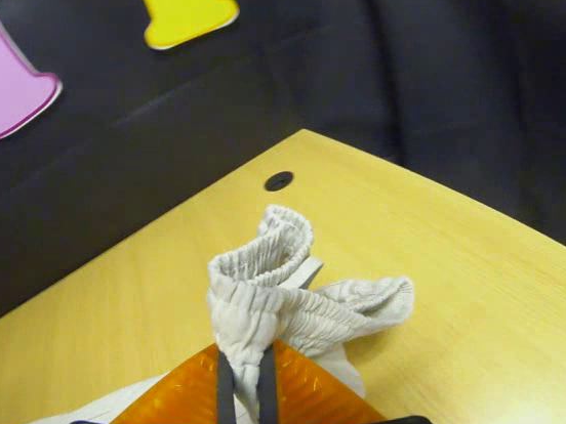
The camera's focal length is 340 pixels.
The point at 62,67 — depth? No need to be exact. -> About 14 inches.
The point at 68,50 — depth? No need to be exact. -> About 13 inches.
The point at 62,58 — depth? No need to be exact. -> About 13 inches.
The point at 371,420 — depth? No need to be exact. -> About 3 inches.
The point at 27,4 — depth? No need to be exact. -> About 10 inches.
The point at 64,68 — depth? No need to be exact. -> About 14 inches.
